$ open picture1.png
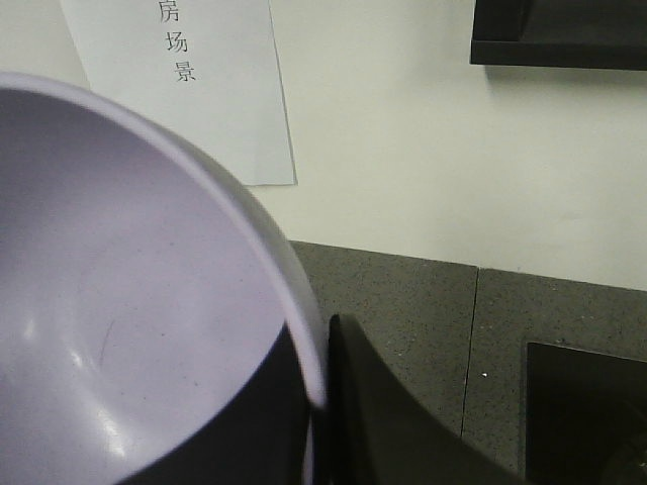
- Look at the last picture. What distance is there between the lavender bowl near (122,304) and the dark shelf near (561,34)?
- approx. 14.5 in
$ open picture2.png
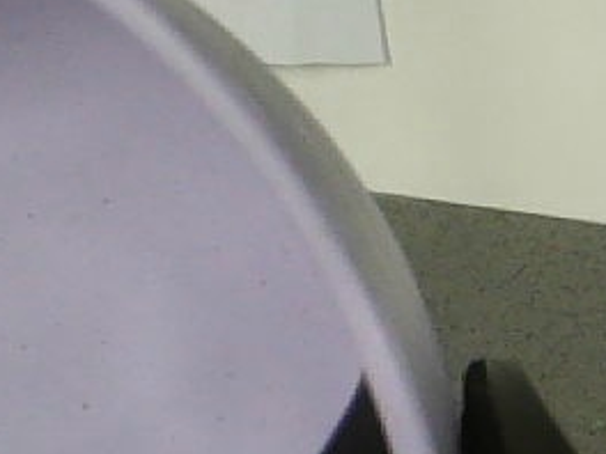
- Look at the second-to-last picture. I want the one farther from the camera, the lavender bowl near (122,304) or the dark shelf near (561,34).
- the dark shelf
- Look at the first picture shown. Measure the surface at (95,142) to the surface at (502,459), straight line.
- approx. 18.7 in
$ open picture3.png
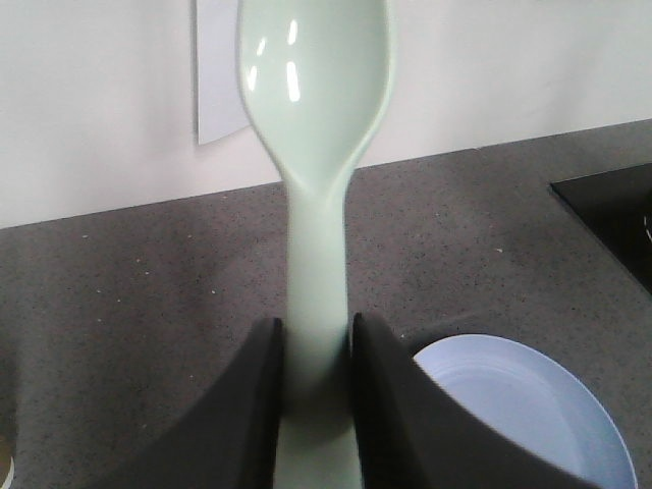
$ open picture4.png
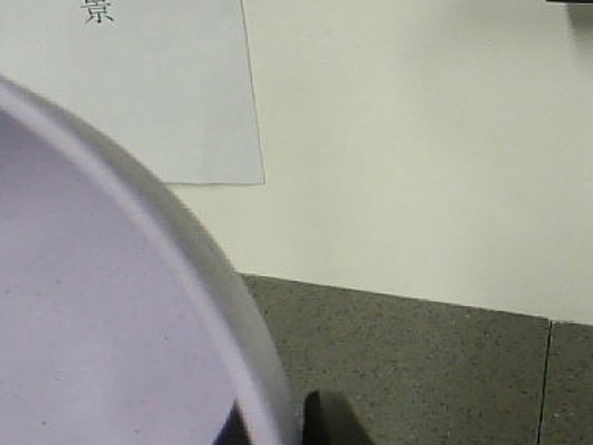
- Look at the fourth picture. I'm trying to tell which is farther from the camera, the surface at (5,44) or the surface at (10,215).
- the surface at (5,44)
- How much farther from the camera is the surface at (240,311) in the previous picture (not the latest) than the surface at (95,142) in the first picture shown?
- 16.1 in
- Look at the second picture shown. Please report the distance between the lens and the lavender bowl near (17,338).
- approx. 6.3 in
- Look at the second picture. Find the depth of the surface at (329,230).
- approx. 3.7 in
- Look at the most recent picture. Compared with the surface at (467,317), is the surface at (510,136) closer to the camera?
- yes
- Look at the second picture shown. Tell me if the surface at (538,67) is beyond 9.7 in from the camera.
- yes
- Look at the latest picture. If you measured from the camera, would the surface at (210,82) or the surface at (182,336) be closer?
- the surface at (182,336)
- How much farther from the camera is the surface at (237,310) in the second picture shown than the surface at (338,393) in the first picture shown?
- 2.1 in
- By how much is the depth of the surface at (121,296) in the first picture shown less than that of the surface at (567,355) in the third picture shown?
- 15.3 in
